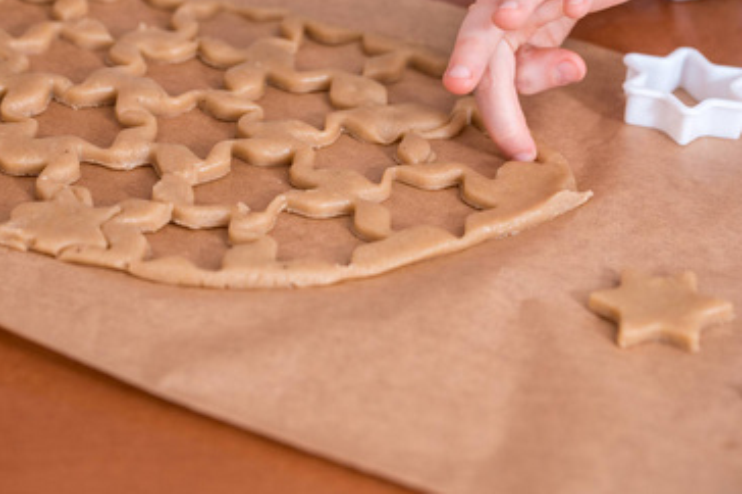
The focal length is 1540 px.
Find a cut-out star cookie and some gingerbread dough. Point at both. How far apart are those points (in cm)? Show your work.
Cut-out star cookie: pixel (659, 309), depth ~ 50.3 cm
Gingerbread dough: pixel (168, 160), depth ~ 56.3 cm
Difference in the image plane ~ 17.2 cm
Depth difference = 56.3 - 50.3 = 6.0 cm
Straight-line distance = sqrt(difference in the image plane**2 + depth difference**2) = sqrt(17.2**2 + 6.0**2) = 18.2 cm
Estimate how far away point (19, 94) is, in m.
0.591
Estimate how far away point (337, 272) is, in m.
0.516
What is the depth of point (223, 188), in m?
0.560
